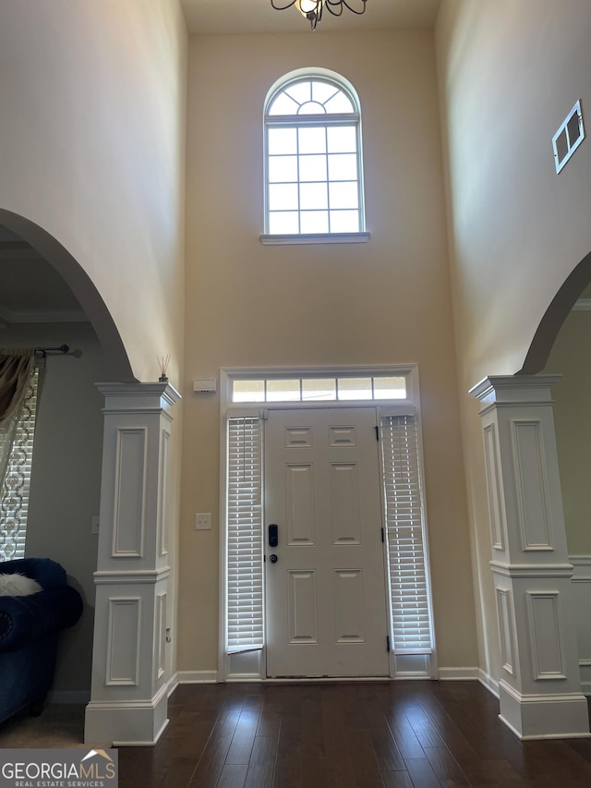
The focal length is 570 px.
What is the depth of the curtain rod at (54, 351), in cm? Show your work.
Edge pixels: (35, 352), (70, 349)
Real span ≈ 27.2 cm
Apparent span = √((70 − 35)² + (352 − 349)²) = 35 px
Distance from the camera = focal length × real span ÷ apparent span = 570 × 27.2 ÷ 35 = 443.0 cm
